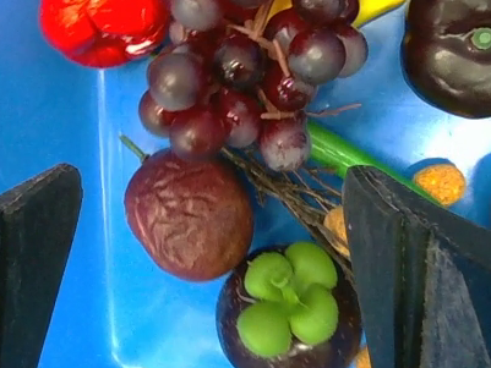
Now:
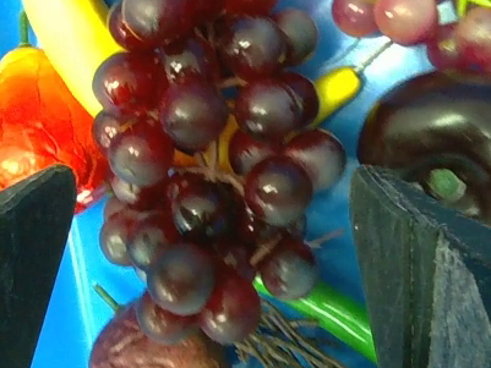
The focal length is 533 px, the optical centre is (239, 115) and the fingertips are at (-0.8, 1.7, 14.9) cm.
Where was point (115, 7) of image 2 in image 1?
out of view
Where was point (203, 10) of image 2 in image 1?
out of view
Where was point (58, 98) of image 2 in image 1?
out of view
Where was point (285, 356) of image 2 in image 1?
[302, 197]
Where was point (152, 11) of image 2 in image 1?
out of view
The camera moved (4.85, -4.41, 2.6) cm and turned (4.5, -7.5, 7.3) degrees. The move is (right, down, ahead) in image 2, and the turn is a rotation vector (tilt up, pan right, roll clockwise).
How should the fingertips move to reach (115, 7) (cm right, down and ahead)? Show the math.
Same point in image 1: out of view, so can't triangulate
Depth: about 17.0 cm
Right of the camera = (x - centre x) * depth / focal length = (115 - 239) * 17.0 / 533 = -4.0 cm
Down from the camera = (y - centre y) * depth / focal length = (7 - 115) * 17.0 / 533 = -3.4 cm
From the fingertips = (right, down, depth) - fingertips = (-4.0, -3.4, 17.0) - (-0.8, 1.7, 14.9) = (-3.2, -5.1, 2.1) cm
If I closed now, would that point be between the fingertips? no
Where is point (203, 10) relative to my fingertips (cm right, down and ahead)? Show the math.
Same point in image 1: out of view, so can't triangulate
Depth: about 17.2 cm
Right of the camera = (x - centre x) * depth / focal length = (203 - 239) * 17.2 / 533 = -1.2 cm
Down from the camera = (y - centre y) * depth / focal length = (10 - 115) * 17.2 / 533 = -3.4 cm
From the fingertips = (right, down, depth) - fingertips = (-1.2, -3.4, 17.2) - (-0.8, 1.7, 14.9) = (-0.4, -5.1, 2.3) cm
If I closed now, would that point be between the fingertips? no
